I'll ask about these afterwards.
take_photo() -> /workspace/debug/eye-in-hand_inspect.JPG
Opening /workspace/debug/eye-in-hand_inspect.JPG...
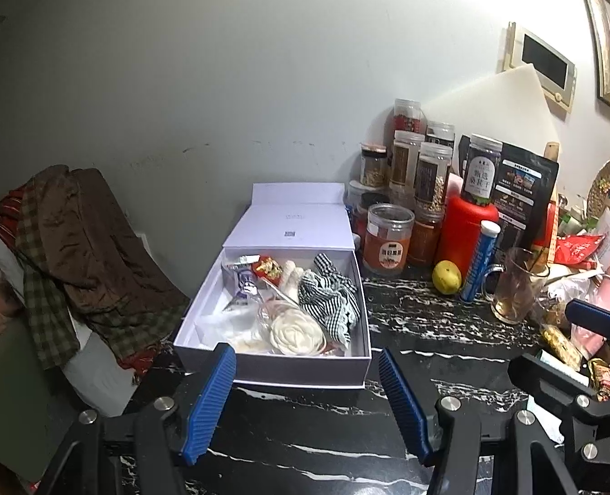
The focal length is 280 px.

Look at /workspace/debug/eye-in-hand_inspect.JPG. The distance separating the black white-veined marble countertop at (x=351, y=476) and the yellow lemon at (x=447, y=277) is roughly 34.0 cm.
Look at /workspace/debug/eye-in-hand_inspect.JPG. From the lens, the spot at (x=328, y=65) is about 53.1 cm away.
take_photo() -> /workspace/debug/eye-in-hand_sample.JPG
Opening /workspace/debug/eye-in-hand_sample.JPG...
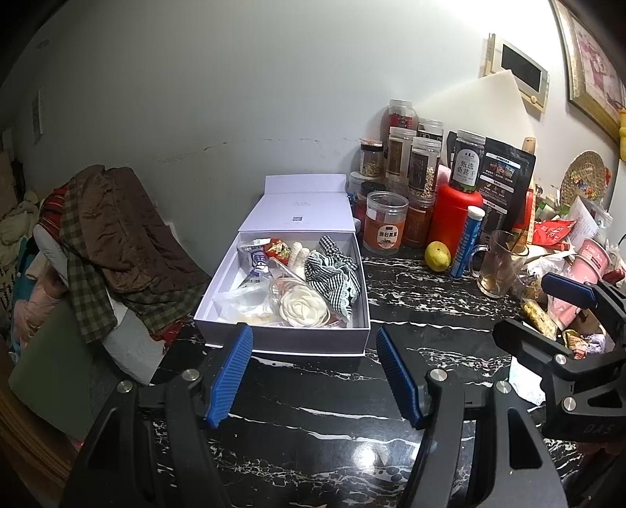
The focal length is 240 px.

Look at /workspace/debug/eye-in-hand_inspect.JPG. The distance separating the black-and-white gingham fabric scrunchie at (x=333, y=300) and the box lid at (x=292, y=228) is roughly 21.0 cm.
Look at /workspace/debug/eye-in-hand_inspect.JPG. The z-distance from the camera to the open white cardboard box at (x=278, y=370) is 28.4 cm.
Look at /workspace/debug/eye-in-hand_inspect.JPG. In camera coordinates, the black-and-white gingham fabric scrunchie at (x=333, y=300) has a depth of 34.7 cm.
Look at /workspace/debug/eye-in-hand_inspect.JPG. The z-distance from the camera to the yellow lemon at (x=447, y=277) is 41.9 cm.
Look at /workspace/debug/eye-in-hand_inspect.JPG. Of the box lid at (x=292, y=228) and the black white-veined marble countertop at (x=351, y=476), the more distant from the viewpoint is the box lid.
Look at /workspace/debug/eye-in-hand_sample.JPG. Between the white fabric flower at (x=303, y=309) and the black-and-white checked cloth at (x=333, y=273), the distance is 6.6 cm.
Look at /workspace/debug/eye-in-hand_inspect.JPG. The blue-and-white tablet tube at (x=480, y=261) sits 38.0 cm from the camera.
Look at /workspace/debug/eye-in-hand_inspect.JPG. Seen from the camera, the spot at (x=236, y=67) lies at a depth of 56.0 cm.
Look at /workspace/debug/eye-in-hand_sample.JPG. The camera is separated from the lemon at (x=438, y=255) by 40.7 cm.
